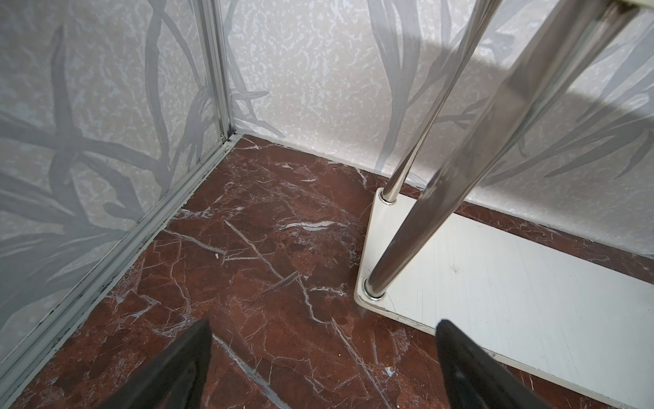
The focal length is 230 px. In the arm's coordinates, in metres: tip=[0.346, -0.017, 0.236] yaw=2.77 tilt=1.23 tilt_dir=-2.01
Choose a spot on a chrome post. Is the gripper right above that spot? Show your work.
Chrome post: pixel (582, 24)
Going straight down, the gripper lands at: (284, 401)
Error right in the image ≈ 0.080 m
Error up in the image ≈ 0.075 m
Image right, in the arm's axes = (cos(yaw), sin(yaw)) = (cos(2.77), sin(2.77)) = (-0.932, 0.363)
Image up, in the arm's axes = (-sin(yaw), cos(yaw)) = (-0.363, -0.932)
Move = error right · image right + error up · image up = 0.080 · (-0.932, 0.363) + 0.075 · (-0.363, -0.932) = (-0.102, -0.041) m
Goal = tip + move = (0.346, -0.017) + (-0.102, -0.041) = (0.244, -0.058) m
Length of the move = √((-0.102)² + (-0.041)²) = 0.110 m
Lined up (within 0.02 m)? 0.110 ≥ 0.02, so no
